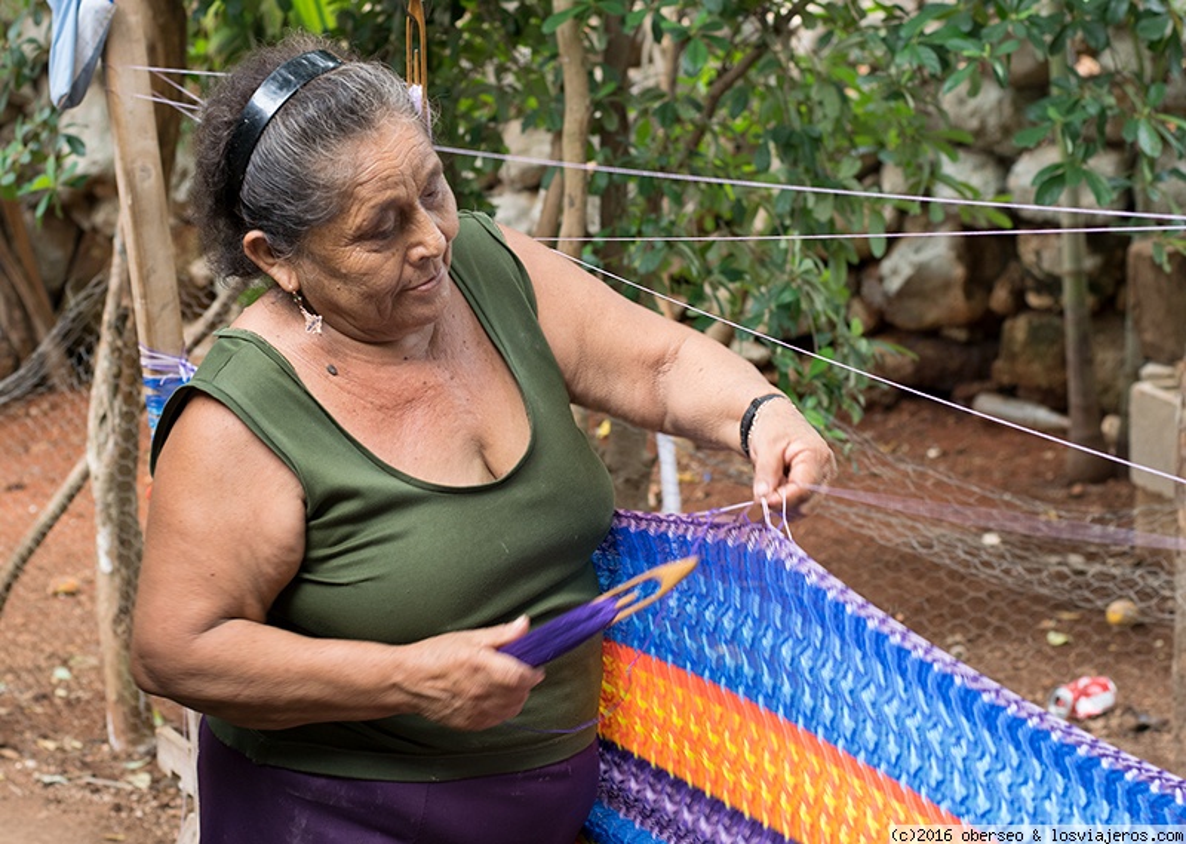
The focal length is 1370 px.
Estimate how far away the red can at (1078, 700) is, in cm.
424.6
